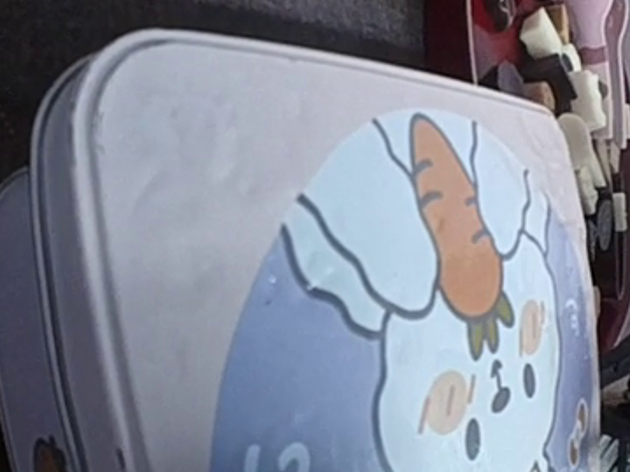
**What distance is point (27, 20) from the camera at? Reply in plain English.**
About 0.124 m from the camera.

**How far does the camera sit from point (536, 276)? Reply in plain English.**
I'd estimate 0.163 m.

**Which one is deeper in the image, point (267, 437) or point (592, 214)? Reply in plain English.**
The more distant is point (592, 214).

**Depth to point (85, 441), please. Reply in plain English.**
Roughly 0.076 m from the viewpoint.

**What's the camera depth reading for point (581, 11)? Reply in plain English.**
Close to 0.354 m.

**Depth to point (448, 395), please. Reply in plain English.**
The depth is 0.123 m.

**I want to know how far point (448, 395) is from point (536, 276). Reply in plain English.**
~0.058 m

